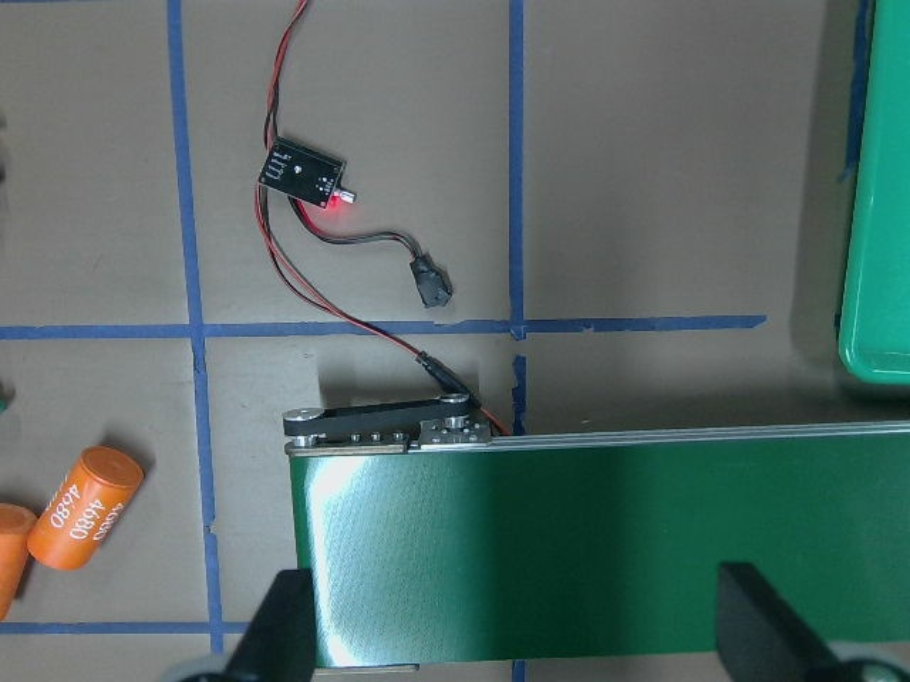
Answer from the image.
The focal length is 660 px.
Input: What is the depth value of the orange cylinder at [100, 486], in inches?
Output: Close to 18.3 in.
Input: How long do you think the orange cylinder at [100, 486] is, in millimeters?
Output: That's around 94 mm.
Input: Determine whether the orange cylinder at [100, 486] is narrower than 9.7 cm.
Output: Yes
